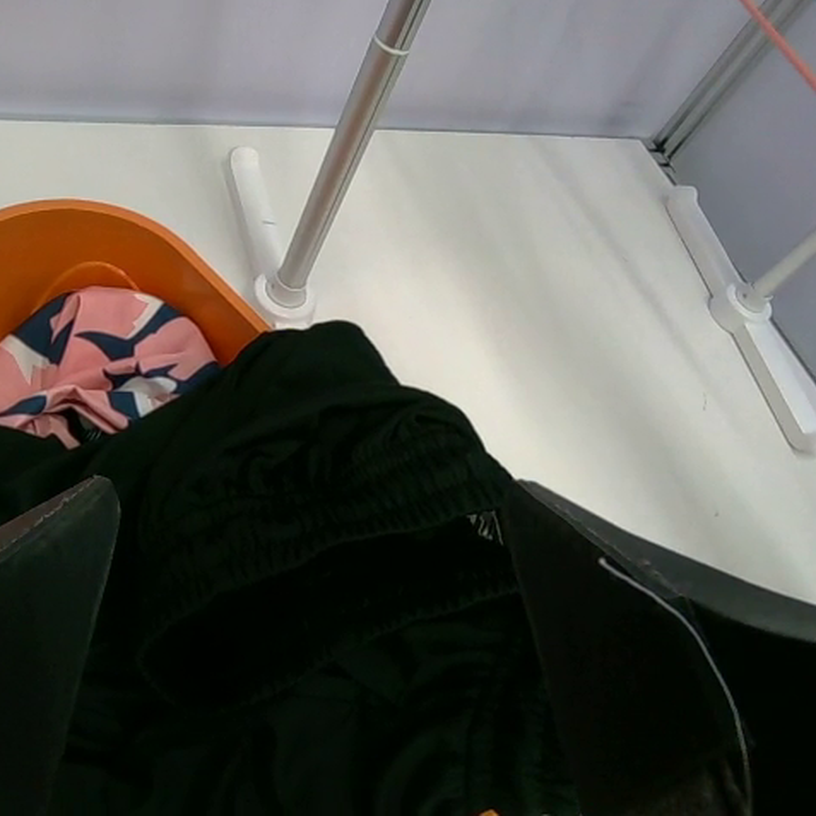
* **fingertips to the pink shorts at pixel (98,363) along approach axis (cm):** 18
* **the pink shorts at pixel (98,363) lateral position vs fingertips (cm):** left: 13
